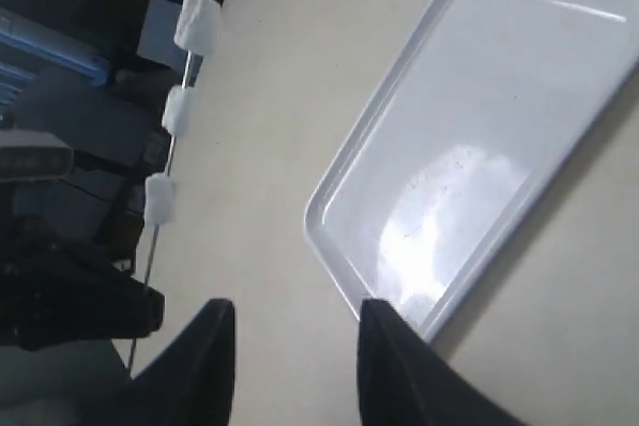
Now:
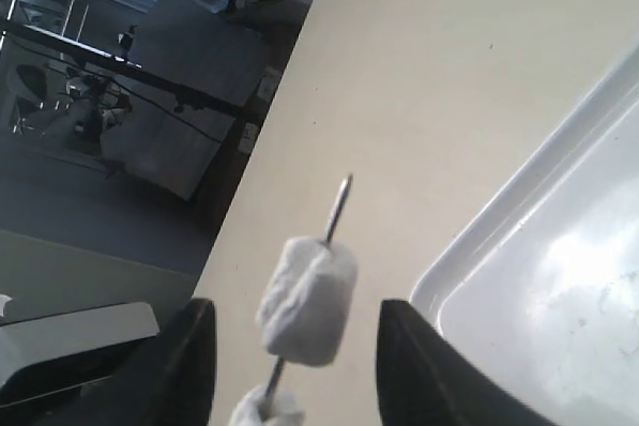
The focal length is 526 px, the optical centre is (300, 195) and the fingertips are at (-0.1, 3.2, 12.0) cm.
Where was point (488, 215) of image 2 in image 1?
[343, 151]
